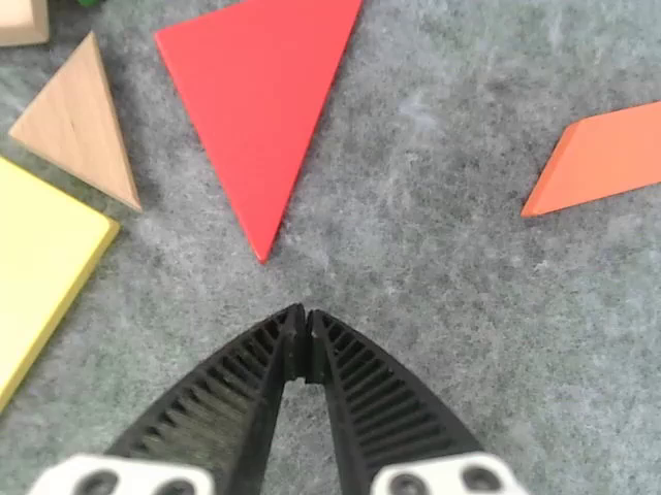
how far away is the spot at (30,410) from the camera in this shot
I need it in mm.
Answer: Approximately 123 mm
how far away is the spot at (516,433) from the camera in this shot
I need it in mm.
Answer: Approximately 142 mm
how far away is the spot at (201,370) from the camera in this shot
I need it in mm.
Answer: Approximately 98 mm
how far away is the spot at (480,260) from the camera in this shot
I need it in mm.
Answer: Approximately 142 mm
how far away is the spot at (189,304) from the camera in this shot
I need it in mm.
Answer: Approximately 129 mm
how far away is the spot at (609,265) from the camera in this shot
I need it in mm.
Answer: Approximately 149 mm
